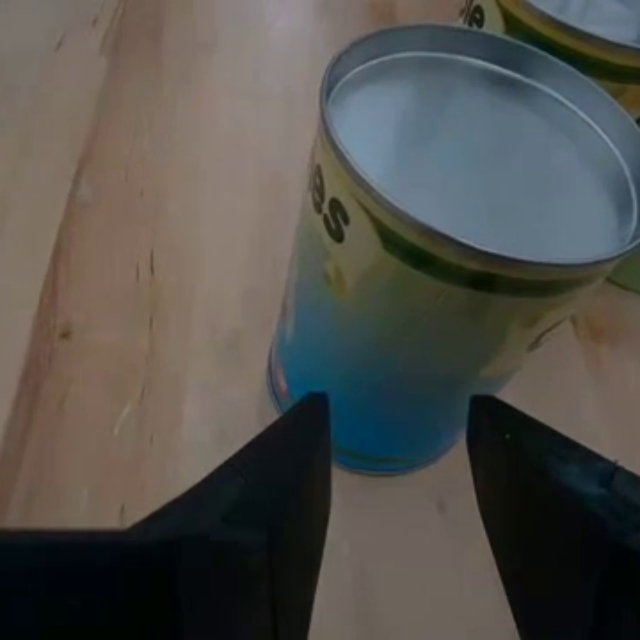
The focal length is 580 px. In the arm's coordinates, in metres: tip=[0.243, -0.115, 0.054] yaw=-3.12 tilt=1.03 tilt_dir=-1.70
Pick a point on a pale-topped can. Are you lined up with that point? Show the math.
Pale-topped can: at (477, 233)
Spot straight below the gripper: (340, 531)
Gap right in the image ≈ 0.003 m
Gap up in the image ≈ 0.021 m
Image right, in the arm's axes = (cos(yaw), sin(yaw)) = (cos(-3.12), sin(-3.12)) = (-1.000, -0.022)
Image up, in the arm's axes = (-sin(yaw), cos(yaw)) = (0.022, -1.000)
Move = gap right × image right + gap up × image up = 0.003 × (-1.000, -0.022) + 0.021 × (0.022, -1.000) = (-0.003, -0.021) m
Goal = tip + move = (0.243, -0.115) + (-0.003, -0.021) = (0.240, -0.136) m
Length of the move = √((-0.003)² + (-0.021)²) = 0.021 m
Lined up (within 0.02 m)? 0.021 ≥ 0.02, so no
